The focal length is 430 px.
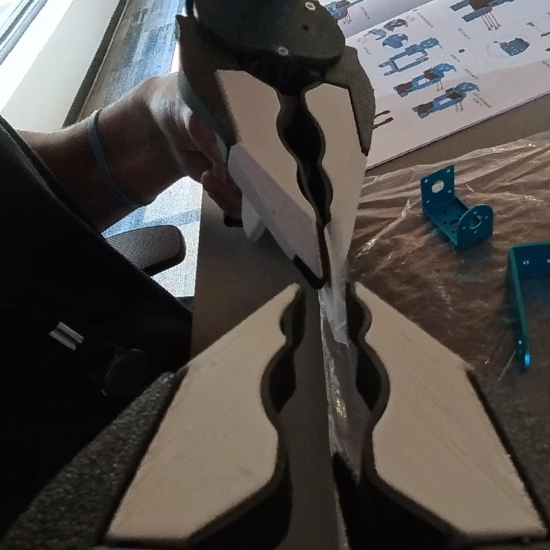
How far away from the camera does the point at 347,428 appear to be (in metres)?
0.201

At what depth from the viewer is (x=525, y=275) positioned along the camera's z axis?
0.217 m

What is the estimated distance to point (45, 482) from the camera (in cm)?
20.2

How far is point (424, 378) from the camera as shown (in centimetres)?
8.7

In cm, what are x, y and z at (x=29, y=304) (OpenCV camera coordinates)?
(-11.5, 1.8, 22.5)

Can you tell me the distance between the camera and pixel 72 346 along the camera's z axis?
231 mm

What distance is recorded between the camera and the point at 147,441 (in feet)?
0.258

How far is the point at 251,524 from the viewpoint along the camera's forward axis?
0.213 ft

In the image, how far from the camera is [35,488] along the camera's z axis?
197mm

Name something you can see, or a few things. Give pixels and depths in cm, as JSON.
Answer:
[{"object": "open illustrated booklet", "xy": [485, 39], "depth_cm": 38.5}]

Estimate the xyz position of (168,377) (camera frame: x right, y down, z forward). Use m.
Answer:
(-0.022, 0.024, 0.095)
